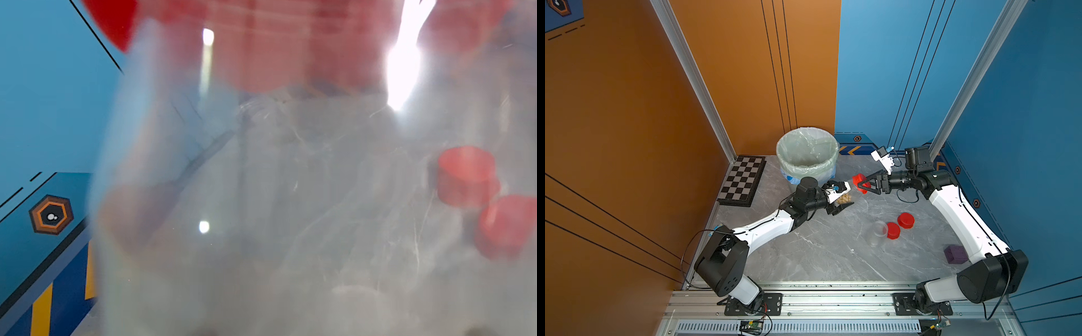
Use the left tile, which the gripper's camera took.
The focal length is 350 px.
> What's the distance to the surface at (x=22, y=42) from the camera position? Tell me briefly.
The surface at (x=22, y=42) sits 47.6 cm from the camera.
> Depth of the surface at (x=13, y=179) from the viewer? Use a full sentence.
The surface at (x=13, y=179) appears at a camera distance of 47.4 cm.
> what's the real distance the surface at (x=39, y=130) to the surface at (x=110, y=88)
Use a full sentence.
In the real scene, the surface at (x=39, y=130) and the surface at (x=110, y=88) are separated by 10.1 cm, point to point.
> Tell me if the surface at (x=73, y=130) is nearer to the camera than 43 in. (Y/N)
Y
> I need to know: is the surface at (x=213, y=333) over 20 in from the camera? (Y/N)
N
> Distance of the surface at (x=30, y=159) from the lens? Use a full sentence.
The z-distance from the camera to the surface at (x=30, y=159) is 48.6 cm.
